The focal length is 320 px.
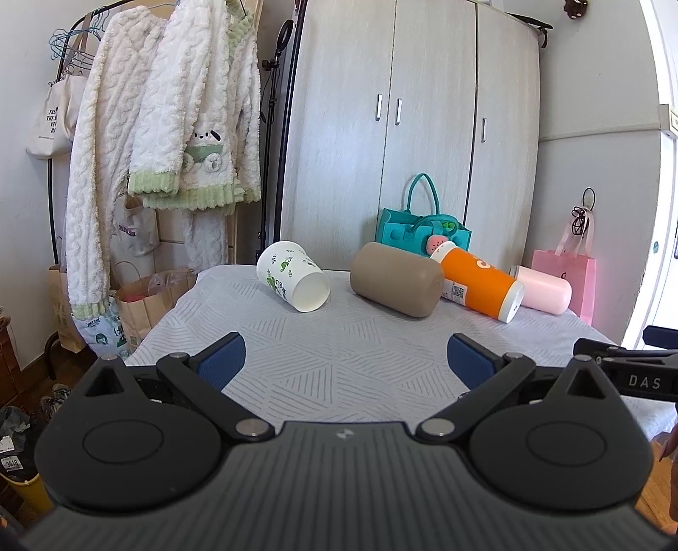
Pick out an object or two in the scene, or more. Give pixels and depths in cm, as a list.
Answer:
- table [339, 352]: 29.3 cm

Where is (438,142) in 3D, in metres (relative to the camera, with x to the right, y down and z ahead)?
(0.355, -0.438, 1.078)

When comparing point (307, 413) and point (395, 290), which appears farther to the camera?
point (395, 290)

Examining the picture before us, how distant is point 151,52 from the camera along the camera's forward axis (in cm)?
63.3

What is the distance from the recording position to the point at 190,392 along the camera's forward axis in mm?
71

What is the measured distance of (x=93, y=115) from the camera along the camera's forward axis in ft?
1.840

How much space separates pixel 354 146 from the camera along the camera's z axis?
104.6cm

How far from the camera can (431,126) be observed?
105.8 cm

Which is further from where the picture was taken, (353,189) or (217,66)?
(353,189)

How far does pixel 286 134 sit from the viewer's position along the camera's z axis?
935 millimetres

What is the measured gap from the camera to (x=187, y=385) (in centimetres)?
7.5

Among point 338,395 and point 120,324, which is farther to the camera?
point 120,324

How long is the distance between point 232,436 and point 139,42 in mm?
1025

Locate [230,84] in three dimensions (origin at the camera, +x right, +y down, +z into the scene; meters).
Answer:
(-0.318, -0.499, 0.758)

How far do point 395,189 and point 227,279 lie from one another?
2.677 ft

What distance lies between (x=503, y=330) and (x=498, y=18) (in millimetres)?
1371

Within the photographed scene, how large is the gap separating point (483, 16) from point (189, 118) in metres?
1.232

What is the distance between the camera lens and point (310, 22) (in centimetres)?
88.7
